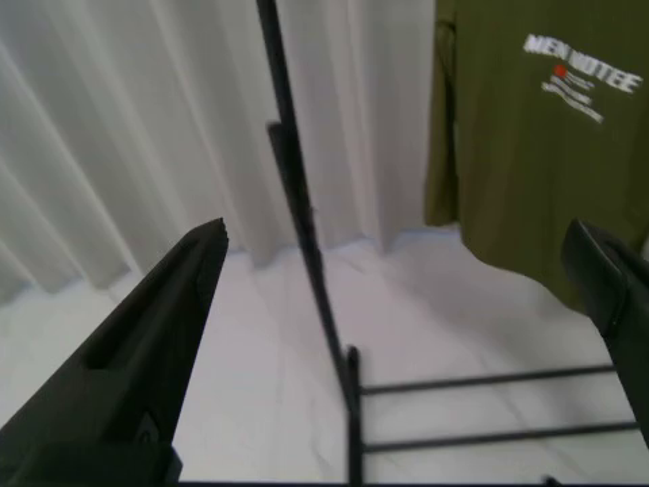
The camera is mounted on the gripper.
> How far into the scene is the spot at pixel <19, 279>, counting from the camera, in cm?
roughly 155.0 cm
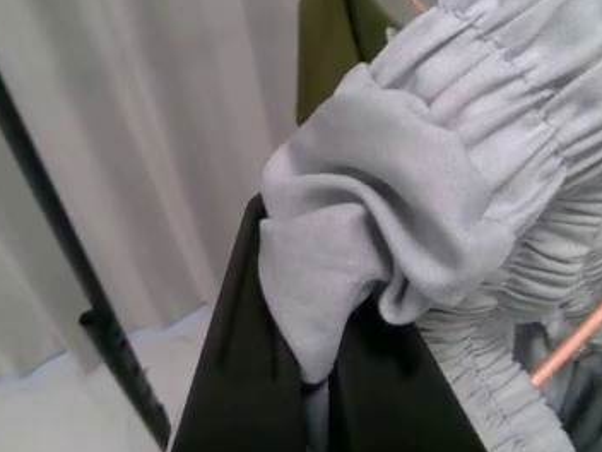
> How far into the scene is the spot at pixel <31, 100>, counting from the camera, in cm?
roughly 105.6 cm
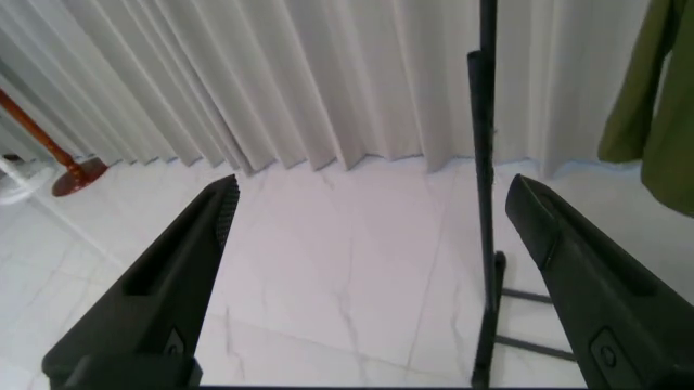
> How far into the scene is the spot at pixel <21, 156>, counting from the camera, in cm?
roughly 273.5 cm
